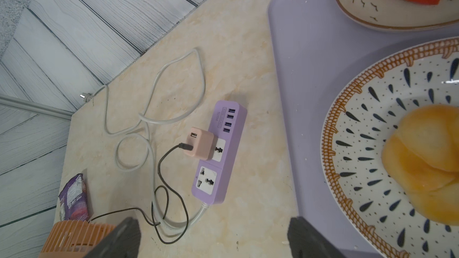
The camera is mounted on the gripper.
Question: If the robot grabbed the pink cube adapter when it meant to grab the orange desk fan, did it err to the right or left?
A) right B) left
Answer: A)

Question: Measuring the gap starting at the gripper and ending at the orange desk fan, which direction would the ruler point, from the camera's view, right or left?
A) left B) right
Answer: A)

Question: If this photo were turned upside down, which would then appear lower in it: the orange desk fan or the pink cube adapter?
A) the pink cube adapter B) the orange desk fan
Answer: A)

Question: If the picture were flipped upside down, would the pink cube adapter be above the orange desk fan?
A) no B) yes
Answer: A)

